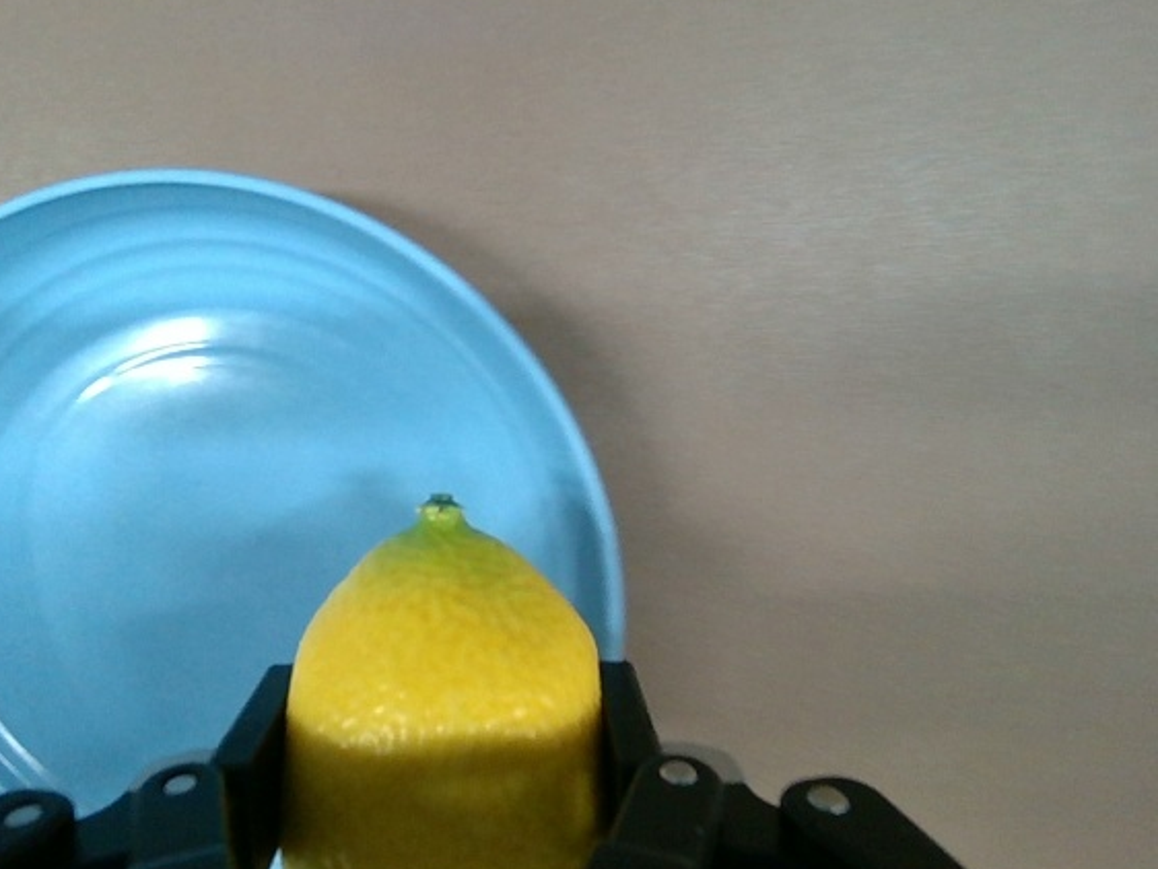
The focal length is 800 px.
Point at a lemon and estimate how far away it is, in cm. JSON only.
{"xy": [441, 762], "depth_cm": 12.1}
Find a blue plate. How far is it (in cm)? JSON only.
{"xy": [139, 410], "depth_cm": 19.6}
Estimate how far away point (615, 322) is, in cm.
19.3
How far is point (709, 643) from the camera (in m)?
0.203
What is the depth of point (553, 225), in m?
0.191
